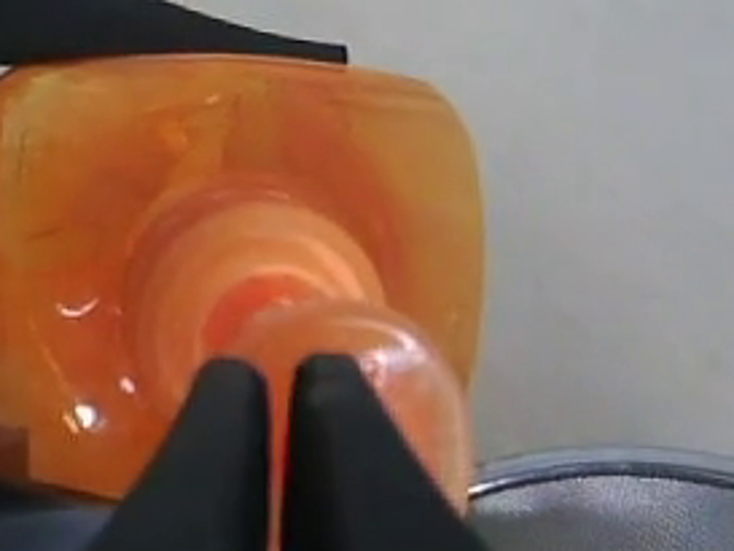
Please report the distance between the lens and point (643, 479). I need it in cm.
The camera is 28.7 cm from point (643, 479).
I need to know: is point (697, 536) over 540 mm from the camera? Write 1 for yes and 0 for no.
0
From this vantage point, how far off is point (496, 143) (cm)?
40.8 cm or so.
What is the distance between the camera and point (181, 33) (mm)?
Its depth is about 212 mm.
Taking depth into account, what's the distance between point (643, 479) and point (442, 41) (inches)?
Around 7.3 in, point to point.
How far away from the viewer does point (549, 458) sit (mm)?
Close to 287 mm.
